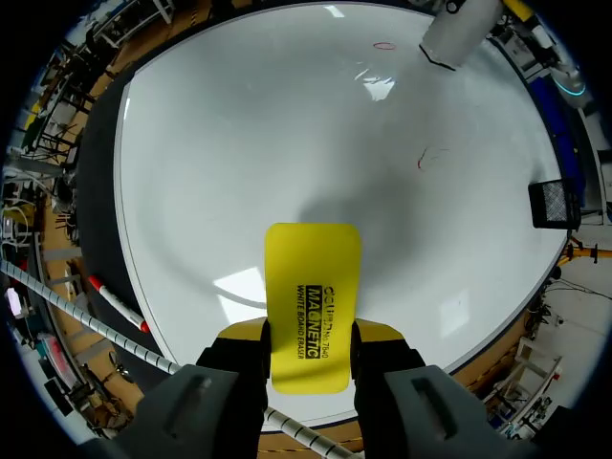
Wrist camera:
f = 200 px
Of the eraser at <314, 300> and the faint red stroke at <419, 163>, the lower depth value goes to the eraser.
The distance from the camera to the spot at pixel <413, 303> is 168 millimetres.
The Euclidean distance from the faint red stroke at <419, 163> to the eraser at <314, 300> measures 160 millimetres.
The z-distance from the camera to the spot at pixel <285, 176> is 164 millimetres.
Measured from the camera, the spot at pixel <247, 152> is 163 millimetres away.
